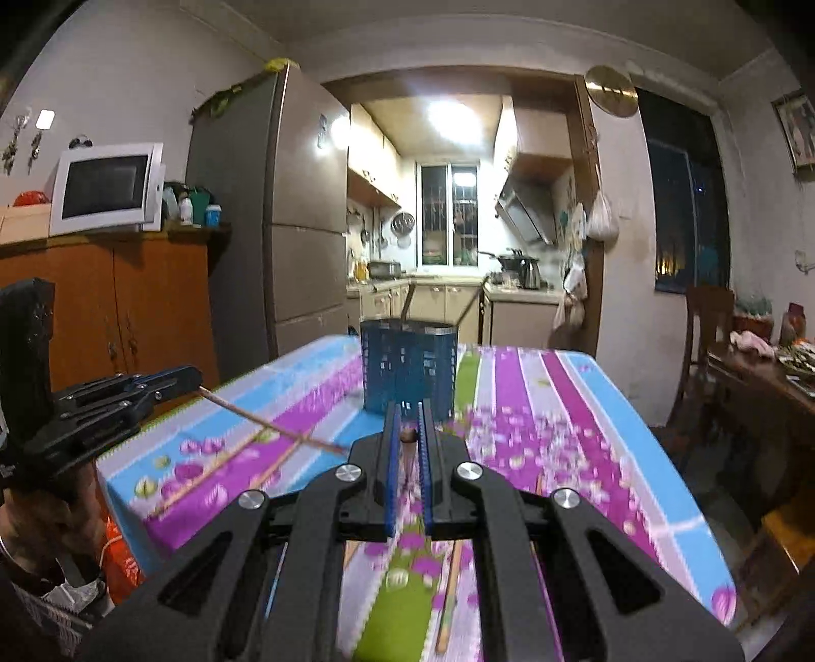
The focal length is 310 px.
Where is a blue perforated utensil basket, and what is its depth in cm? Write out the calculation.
Position in the image: (408, 372)
Opposite edges: (362, 365), (456, 373)
Apparent span = sqrt((456 - 362)^2 + (373 - 365)^2) = 94 px
True span ≈ 13.9 cm
Depth = focal length * true span / apparent span = 310 * 13.9 / 94 = 45.8 cm
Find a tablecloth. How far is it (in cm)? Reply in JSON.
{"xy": [214, 474], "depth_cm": 29.9}
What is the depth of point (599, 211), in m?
1.271
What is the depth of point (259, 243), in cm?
99.5
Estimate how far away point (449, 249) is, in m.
3.669
